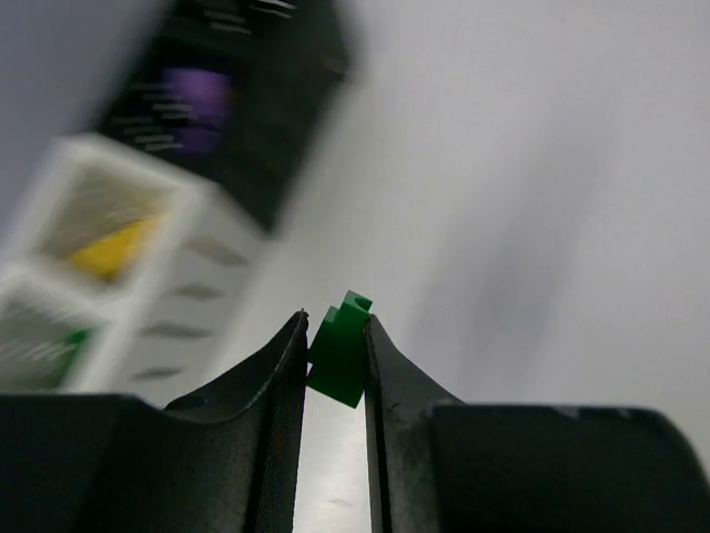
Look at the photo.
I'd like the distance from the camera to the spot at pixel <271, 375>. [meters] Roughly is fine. Roughly 0.09m from the viewpoint.
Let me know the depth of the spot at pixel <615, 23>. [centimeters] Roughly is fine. That's 41cm.
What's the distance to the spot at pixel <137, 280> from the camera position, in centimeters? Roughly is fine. It's roughly 26cm from the lens.
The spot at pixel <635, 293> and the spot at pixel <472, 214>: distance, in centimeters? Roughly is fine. Straight line: 14cm.
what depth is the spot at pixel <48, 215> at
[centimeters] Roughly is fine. Around 28cm.
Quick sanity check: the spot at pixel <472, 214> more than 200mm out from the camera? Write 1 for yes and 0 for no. 1
